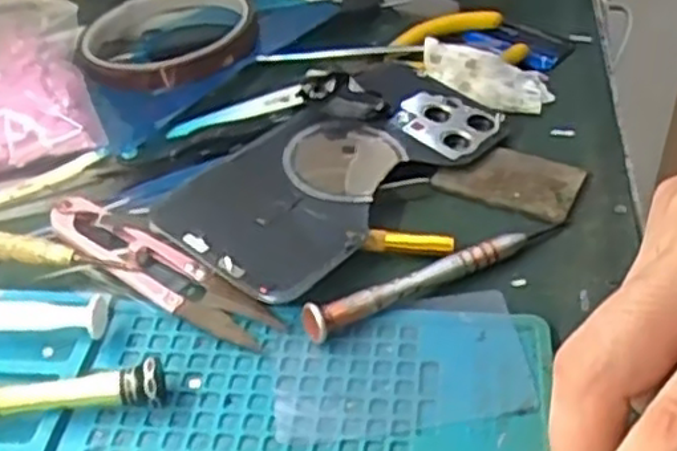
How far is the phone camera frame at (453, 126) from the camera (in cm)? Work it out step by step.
Edge pixels: (400, 105), (491, 143)
Physical size across the line of sight ≈ 4.5 cm
Size in the image = √((491 − 400)² + (143 − 105)²) = 99 px
Focal length ≈ 830 px
Depth = focal length × physical size / size in the image = 830 × 4.5 / 99 = 37.7 cm
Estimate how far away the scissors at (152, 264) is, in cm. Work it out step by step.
Edge pixels: (50, 211), (259, 344)
Physical size across the line of sight ≈ 9.1 cm
Size in the image = √((259 − 50)² + (344 − 211)²) = 248 px
Depth = focal length × physical size / size in the image = 830 × 9.1 / 248 = 30.5 cm
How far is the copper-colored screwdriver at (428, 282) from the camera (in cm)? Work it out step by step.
Edge pixels: (309, 337), (559, 226)
Physical size across the line of sight ≈ 10.2 cm
Size in the image = √((559 − 309)² + (337 − 226)²) = 274 px
Depth = focal length × physical size / size in the image = 830 × 10.2 / 274 = 30.9 cm
